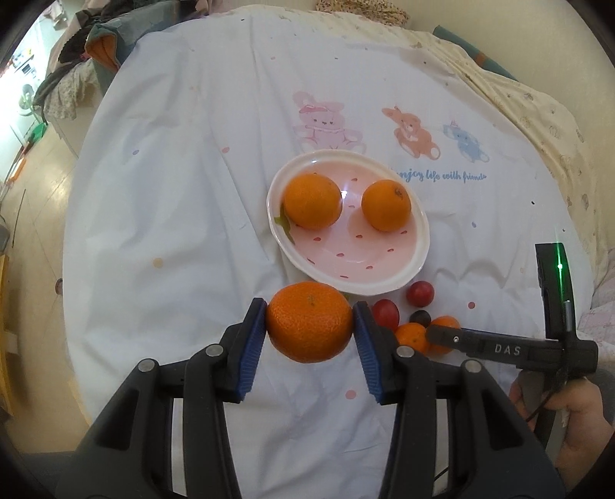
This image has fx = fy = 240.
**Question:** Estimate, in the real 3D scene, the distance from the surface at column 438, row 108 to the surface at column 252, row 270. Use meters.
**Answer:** 0.572 meters

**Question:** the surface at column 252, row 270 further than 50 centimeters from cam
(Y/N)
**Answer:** N

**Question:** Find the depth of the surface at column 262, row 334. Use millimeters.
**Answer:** 105 millimeters

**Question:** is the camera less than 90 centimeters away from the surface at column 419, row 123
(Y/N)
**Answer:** Y

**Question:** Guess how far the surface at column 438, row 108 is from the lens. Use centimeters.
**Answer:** 45.1 centimeters

